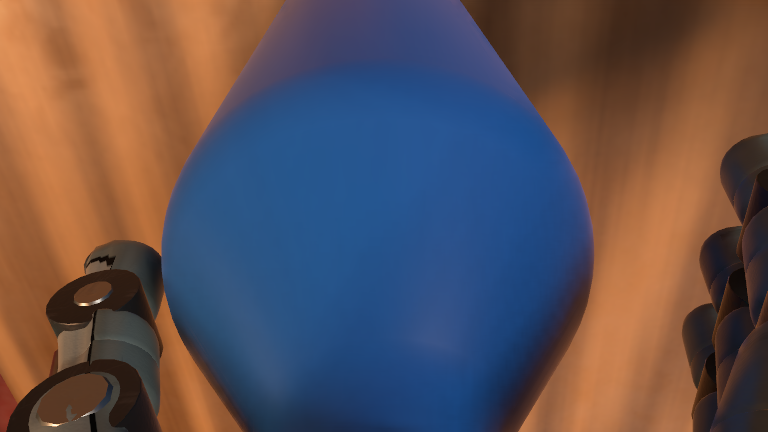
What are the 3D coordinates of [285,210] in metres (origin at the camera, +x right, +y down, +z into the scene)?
(-0.013, -0.001, 0.078)

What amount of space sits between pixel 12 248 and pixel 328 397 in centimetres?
30.3

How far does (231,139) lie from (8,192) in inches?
10.11

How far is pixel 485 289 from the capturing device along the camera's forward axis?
0.075 meters

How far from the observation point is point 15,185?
0.282m

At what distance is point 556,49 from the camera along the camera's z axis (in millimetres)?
234

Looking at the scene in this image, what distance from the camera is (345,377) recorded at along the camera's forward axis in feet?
0.218

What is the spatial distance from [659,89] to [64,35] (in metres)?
0.251

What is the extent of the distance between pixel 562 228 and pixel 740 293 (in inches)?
1.33

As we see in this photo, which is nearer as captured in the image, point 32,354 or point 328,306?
point 328,306

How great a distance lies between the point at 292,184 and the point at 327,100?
0.54 inches

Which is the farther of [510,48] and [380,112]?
[510,48]

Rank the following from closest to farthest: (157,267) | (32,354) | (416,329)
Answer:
1. (416,329)
2. (157,267)
3. (32,354)

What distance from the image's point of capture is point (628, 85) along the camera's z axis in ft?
0.787

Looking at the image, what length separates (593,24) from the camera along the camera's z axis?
0.749 ft

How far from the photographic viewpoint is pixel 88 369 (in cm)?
8.7

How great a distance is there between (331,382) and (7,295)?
12.80 inches

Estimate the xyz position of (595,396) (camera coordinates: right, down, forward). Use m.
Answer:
(0.123, 0.105, 0.333)

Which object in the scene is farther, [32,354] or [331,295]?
[32,354]

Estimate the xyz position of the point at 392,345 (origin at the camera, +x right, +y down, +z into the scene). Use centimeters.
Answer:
(0.1, 1.5, 6.8)

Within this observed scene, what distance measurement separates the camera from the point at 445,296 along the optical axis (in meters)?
0.072

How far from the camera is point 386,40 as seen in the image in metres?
0.100

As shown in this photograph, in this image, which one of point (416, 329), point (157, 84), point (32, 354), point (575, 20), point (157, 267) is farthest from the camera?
point (32, 354)
